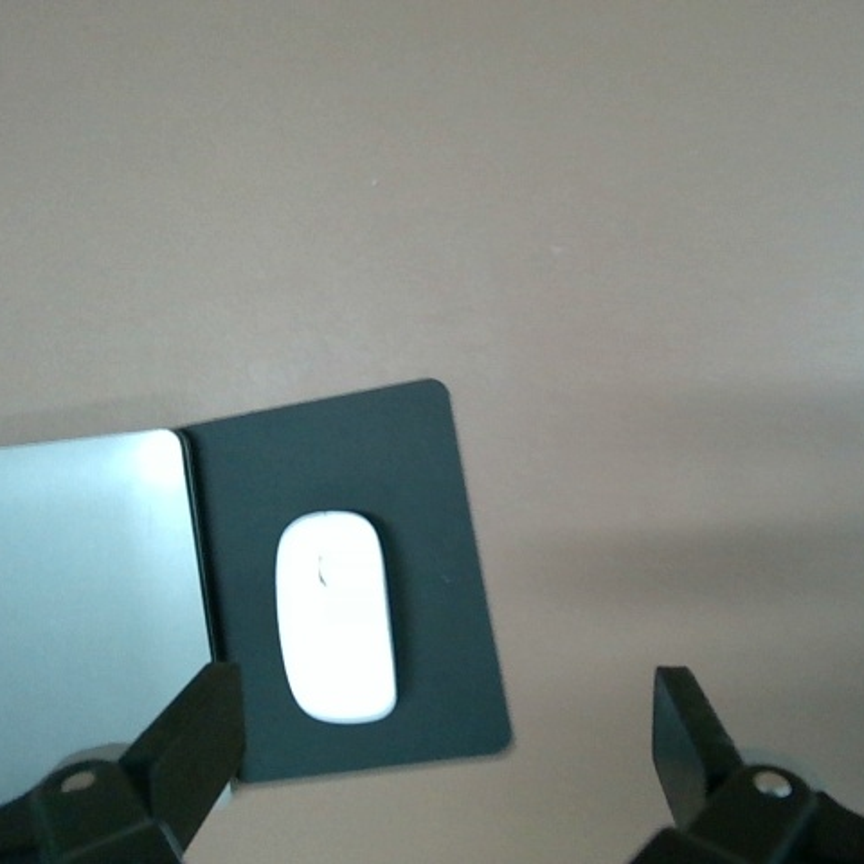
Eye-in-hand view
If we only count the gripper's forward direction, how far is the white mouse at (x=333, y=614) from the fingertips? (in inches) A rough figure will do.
Looks like 8 inches.
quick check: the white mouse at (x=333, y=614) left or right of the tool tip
For the white mouse at (x=333, y=614), it's left.
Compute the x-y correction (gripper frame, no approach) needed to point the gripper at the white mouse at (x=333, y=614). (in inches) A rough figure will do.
You'd move 3 inches left and 2 inches down.
